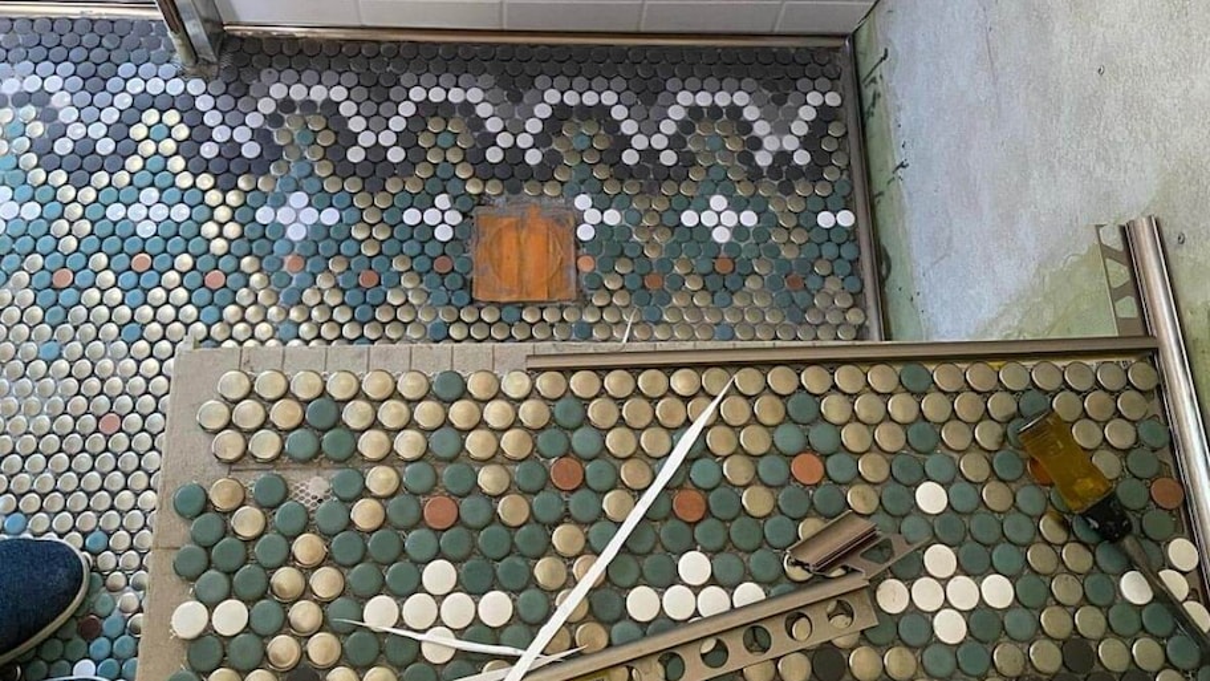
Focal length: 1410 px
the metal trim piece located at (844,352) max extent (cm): 41
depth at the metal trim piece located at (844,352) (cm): 92
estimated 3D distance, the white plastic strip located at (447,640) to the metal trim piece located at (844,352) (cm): 31
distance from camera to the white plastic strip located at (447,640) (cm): 84
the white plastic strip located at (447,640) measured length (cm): 14
